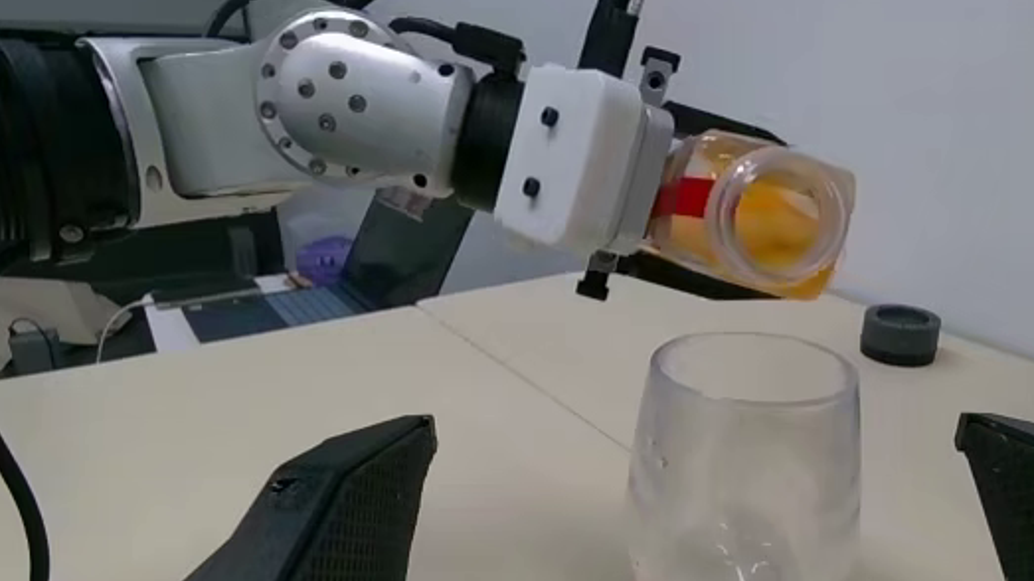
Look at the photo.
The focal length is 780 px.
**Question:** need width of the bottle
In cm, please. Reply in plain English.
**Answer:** 5.8 centimetres or so.

